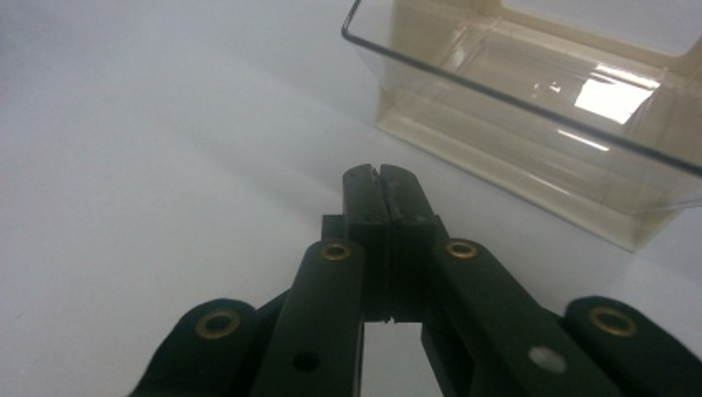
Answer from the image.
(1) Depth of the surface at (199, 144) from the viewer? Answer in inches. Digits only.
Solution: 8.2
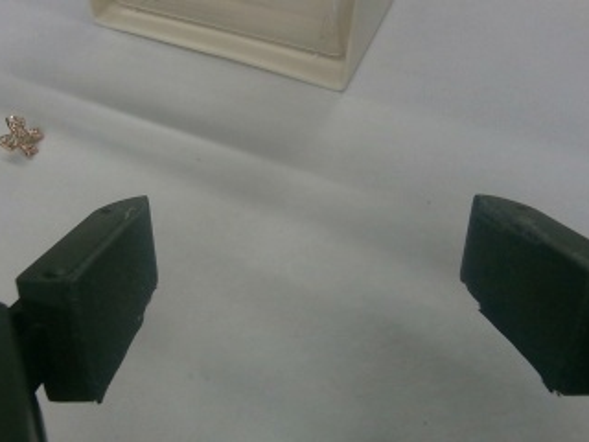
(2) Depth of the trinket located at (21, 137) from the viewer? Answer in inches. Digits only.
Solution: 6.3
